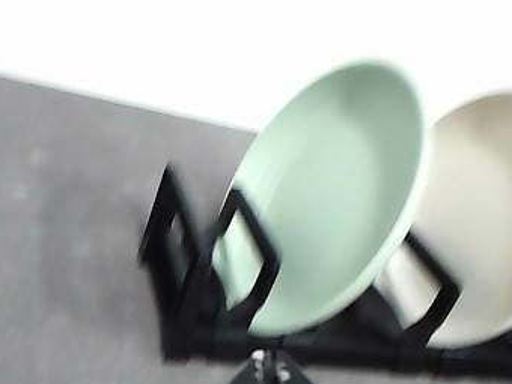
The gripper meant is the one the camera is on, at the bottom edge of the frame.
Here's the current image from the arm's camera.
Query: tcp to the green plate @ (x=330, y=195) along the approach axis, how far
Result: About 35.2 centimeters
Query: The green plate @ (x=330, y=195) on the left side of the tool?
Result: No
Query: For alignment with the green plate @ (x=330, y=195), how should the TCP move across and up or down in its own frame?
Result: Right 4.3 centimeters / down 7.0 centimeters
